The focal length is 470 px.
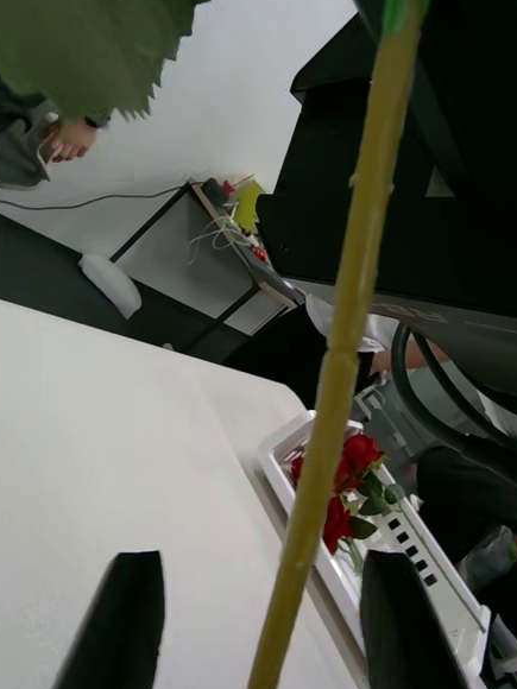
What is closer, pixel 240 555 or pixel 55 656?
pixel 55 656

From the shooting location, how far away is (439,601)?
738 millimetres

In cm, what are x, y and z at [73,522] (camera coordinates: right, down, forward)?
(-15.0, 14.4, 38.0)

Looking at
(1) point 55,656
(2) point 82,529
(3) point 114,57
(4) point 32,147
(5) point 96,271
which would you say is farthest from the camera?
(5) point 96,271

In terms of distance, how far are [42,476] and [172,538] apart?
0.474ft

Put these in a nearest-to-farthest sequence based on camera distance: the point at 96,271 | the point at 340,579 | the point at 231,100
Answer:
the point at 340,579
the point at 231,100
the point at 96,271

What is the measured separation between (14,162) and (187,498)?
1.260 meters

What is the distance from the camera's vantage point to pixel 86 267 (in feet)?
7.528

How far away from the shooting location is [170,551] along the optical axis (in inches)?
17.51

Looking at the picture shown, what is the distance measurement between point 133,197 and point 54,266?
0.494m

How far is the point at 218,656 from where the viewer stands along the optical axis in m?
0.404

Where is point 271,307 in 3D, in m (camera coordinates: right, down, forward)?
(0.102, -0.292, 3.623)

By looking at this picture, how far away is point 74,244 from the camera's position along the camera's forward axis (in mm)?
2288

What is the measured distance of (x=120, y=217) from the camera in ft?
7.516

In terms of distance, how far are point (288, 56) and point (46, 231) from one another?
1344 mm

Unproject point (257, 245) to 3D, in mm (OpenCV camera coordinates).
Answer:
(-6, -507, 2368)

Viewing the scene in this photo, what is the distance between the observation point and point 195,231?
2.588 metres

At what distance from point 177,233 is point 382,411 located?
3789 mm

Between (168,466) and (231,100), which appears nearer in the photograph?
(168,466)

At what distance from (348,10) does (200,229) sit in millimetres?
1257

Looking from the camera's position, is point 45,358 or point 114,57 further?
point 45,358

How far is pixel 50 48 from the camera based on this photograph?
6.5 centimetres

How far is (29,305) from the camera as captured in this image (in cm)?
177.8
